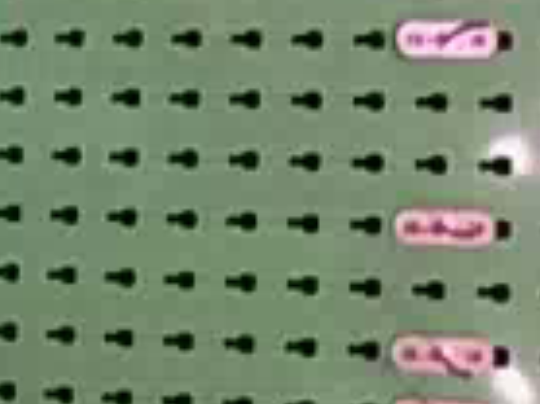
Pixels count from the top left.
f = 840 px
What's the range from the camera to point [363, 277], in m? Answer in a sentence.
Looking through the camera, point [363, 277] is about 0.716 m away.

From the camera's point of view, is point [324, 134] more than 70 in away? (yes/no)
no

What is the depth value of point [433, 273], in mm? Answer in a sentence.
From where the picture was taken, point [433, 273] is about 714 mm away.

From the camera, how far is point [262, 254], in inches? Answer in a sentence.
The camera sees point [262, 254] at a depth of 28.4 in.

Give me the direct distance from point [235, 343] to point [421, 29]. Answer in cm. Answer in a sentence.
The vector from point [235, 343] to point [421, 29] has a length of 31.4 cm.

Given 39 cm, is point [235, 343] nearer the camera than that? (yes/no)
no

